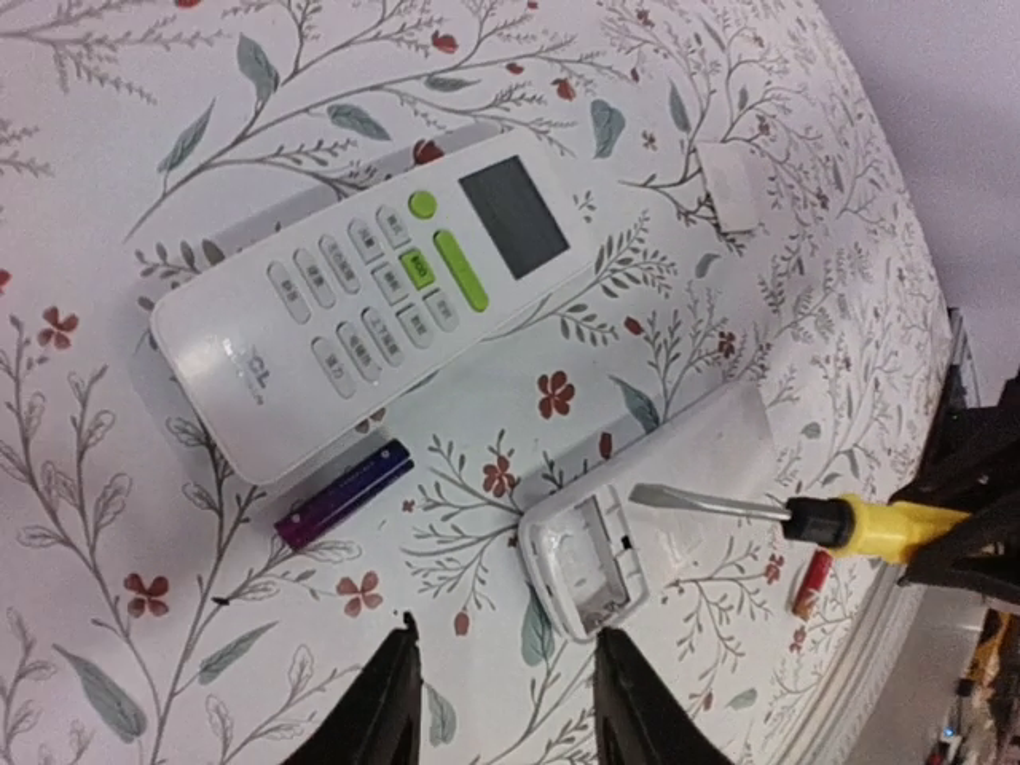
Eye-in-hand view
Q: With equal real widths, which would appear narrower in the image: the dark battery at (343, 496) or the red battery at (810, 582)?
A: the red battery
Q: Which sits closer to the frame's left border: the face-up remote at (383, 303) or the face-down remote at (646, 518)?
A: the face-up remote
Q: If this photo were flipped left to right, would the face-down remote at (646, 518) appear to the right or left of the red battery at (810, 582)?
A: right
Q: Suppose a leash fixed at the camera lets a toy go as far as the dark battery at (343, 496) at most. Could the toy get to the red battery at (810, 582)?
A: no
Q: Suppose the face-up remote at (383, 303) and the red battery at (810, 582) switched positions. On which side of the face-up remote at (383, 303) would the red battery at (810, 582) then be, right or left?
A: left
